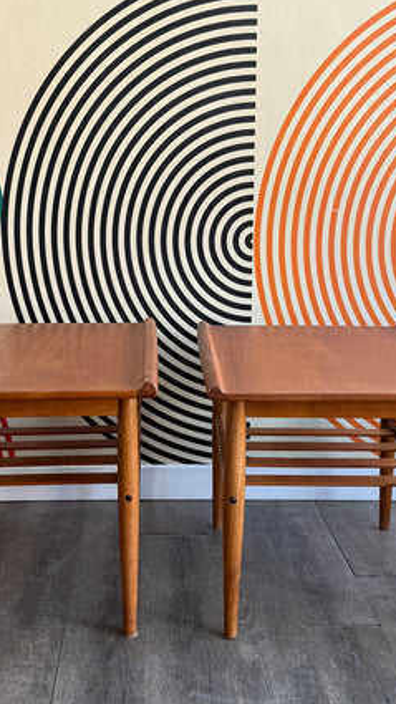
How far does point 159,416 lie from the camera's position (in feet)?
9.14

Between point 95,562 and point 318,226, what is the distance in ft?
4.14

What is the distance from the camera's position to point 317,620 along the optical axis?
2.09 m

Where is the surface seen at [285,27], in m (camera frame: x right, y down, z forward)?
(0.27, -1.00, 2.57)

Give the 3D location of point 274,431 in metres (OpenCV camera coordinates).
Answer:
(0.23, 0.24, 2.55)

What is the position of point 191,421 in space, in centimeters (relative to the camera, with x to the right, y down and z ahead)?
(-2, 23, 279)

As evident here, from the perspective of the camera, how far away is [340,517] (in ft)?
8.89

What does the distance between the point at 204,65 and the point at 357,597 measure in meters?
1.62

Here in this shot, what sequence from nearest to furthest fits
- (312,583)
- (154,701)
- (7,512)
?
(154,701) → (312,583) → (7,512)

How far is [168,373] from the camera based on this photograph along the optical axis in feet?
9.08

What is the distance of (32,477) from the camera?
6.84ft

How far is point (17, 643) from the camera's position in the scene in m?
1.97

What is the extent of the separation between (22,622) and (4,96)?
5.11 feet

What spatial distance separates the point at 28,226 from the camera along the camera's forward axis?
8.70 feet

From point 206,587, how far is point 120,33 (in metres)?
1.66

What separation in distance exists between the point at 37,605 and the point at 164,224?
4.03ft

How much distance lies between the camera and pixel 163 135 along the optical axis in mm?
2620

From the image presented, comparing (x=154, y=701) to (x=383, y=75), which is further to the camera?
(x=383, y=75)

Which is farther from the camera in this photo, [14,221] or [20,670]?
[14,221]

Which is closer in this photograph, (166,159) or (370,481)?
(370,481)

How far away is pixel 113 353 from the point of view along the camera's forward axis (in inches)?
85.1

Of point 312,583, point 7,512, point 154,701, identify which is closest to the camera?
point 154,701

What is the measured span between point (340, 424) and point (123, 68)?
4.41ft
